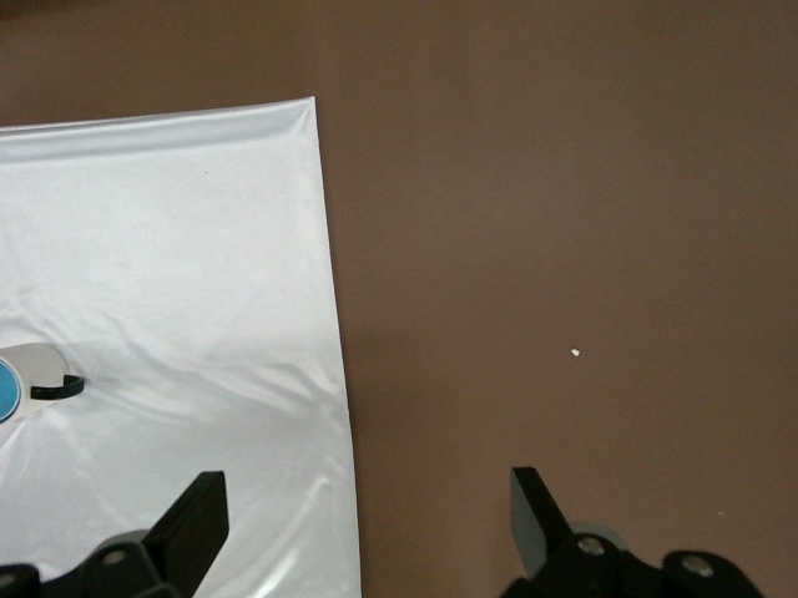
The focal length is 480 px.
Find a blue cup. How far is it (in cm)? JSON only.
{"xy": [6, 389], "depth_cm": 54.3}
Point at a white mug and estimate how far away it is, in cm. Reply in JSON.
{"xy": [40, 369], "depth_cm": 58.6}
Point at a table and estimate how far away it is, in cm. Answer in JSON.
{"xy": [561, 187], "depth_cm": 61.0}
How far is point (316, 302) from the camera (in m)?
0.626
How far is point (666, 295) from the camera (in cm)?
61.8
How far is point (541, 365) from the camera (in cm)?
62.9
